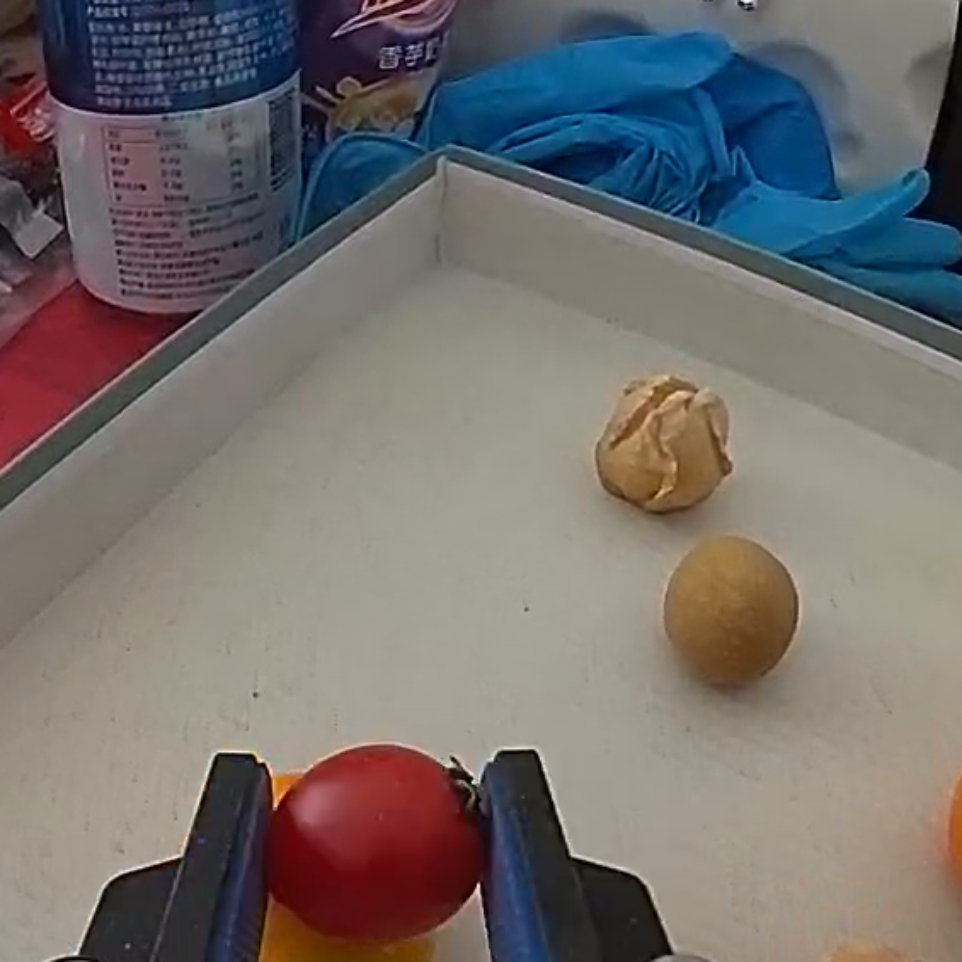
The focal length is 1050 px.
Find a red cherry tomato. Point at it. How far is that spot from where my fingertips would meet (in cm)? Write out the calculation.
Where the fingertips would meet: at (367, 796), depth ≈ 13.1 cm
Red cherry tomato: at (372, 855), depth ≈ 10.6 cm
Forward = object depth - fingertip depth = 10.6 - 13.1 = -2.5 cm
Right of the fingertips ≈ 0.1 cm
Down from the fingertips ≈ 0.0 cm
Total distance = √(forward² + right² + down²) = √((-2.5)² + 0.1² + 0.0²) = 2.5 cm
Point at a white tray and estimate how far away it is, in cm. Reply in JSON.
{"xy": [332, 518], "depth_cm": 21.4}
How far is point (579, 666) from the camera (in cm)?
18.9
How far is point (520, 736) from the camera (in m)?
0.178
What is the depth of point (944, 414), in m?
0.225
